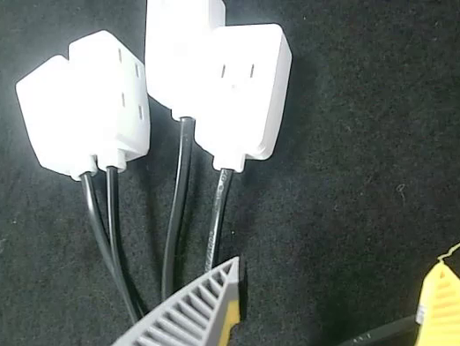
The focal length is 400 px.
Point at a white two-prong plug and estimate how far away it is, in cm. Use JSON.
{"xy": [85, 106], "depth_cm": 17.1}
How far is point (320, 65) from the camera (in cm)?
16.6
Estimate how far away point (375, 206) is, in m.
0.15
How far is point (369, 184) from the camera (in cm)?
15.0
